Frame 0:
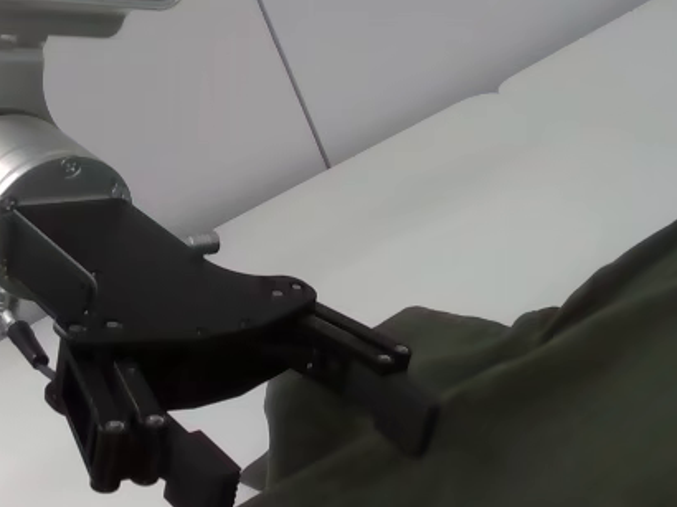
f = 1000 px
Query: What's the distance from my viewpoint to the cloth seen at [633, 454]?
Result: 417 mm
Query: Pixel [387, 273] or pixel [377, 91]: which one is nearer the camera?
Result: Pixel [387, 273]
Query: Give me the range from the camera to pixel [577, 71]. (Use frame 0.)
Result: 831 mm
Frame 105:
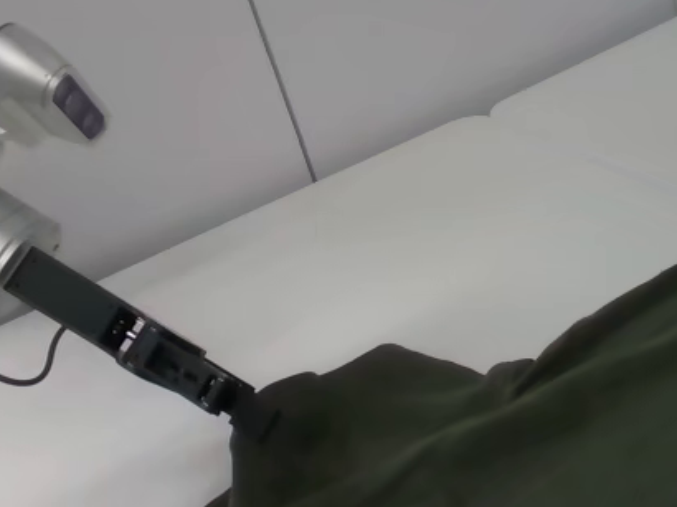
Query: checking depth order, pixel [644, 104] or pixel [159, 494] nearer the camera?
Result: Pixel [159, 494]
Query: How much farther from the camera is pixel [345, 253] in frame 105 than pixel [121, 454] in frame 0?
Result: 446 mm
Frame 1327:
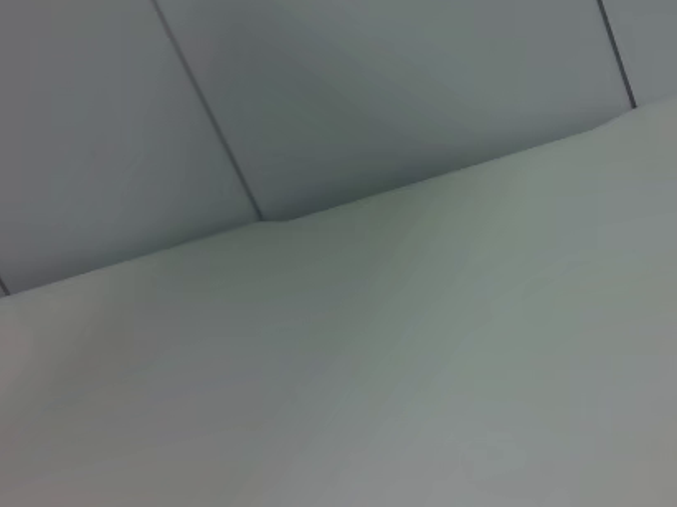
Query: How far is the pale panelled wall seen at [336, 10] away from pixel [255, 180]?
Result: 203 mm
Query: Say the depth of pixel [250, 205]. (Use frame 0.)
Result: 863 mm
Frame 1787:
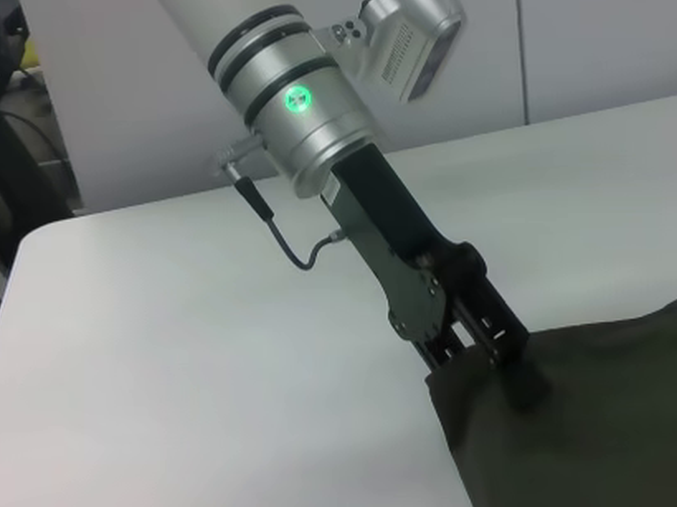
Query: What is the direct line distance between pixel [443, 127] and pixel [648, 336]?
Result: 361 mm
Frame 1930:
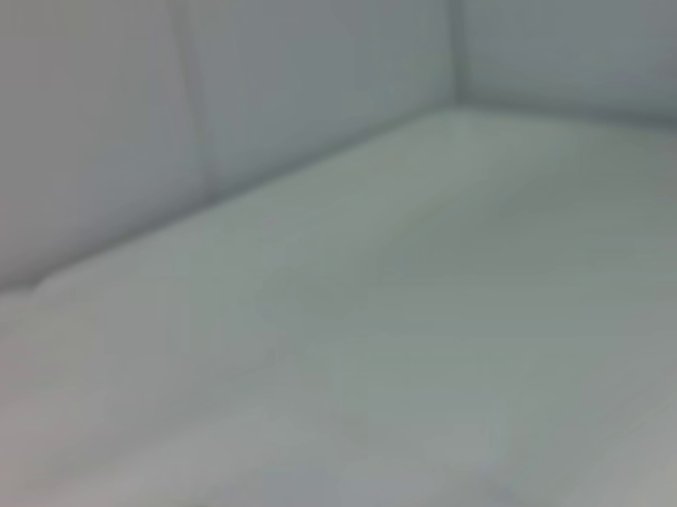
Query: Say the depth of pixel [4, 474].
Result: 627 mm
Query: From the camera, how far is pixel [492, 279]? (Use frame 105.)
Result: 614 mm
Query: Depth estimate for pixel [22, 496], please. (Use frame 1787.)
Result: 531 mm
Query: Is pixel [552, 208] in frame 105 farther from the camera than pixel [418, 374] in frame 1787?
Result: Yes
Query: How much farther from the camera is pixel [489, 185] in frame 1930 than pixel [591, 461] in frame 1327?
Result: 482 mm
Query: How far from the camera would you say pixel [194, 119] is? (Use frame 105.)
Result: 809 mm
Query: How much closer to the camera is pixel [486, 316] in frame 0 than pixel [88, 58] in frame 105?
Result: 205 mm
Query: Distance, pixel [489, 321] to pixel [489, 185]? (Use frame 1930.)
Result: 280 mm
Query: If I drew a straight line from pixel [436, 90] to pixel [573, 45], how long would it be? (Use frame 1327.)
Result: 132 mm
